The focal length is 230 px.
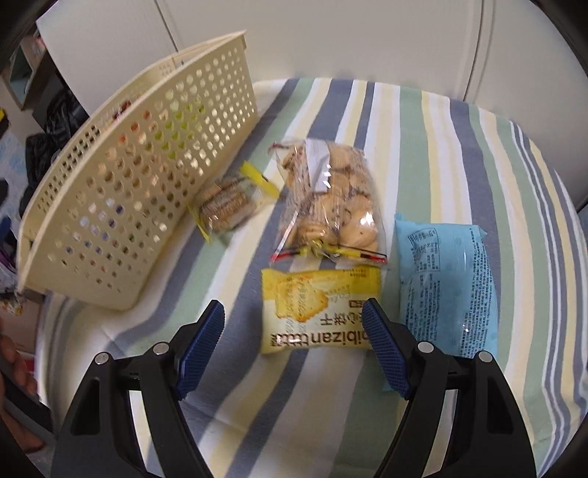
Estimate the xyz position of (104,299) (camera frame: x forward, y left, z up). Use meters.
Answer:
(0.115, 0.134, -0.040)

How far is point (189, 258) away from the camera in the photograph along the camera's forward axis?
6.54 inches

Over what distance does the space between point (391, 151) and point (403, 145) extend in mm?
18

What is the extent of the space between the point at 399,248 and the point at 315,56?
27.3cm

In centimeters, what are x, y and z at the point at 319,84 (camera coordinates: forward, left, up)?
(24.5, -3.6, 20.9)

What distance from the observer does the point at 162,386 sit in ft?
0.16

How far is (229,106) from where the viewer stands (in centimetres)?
17.4

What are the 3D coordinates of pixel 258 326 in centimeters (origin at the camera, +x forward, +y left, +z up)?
(13.7, 2.2, -5.4)

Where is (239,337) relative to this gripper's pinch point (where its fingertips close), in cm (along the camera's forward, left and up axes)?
(0.5, 3.6, -2.5)

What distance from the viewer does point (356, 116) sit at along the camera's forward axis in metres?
0.21

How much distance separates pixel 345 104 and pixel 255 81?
15.3cm

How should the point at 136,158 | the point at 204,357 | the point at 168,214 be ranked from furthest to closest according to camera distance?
the point at 168,214 > the point at 136,158 > the point at 204,357

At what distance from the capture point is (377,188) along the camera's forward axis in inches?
6.62

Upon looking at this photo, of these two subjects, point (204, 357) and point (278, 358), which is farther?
point (278, 358)

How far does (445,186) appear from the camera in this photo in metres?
0.16

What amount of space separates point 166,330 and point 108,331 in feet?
0.21

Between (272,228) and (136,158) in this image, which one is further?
(272,228)

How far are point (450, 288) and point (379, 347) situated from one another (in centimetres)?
5.4

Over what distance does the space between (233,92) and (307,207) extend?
14.1cm

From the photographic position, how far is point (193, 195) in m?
0.18

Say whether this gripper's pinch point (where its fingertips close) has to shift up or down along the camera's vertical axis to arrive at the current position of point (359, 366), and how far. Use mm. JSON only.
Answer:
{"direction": "down", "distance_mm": 37}

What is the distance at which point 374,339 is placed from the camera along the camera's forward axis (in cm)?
9.2

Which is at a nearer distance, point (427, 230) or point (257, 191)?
point (427, 230)

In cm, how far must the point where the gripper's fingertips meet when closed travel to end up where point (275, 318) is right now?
1.6

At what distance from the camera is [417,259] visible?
0.11m

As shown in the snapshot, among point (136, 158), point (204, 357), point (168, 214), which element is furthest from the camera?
point (168, 214)

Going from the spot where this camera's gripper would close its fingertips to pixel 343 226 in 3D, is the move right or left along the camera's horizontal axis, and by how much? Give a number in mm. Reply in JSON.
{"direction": "right", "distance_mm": 29}
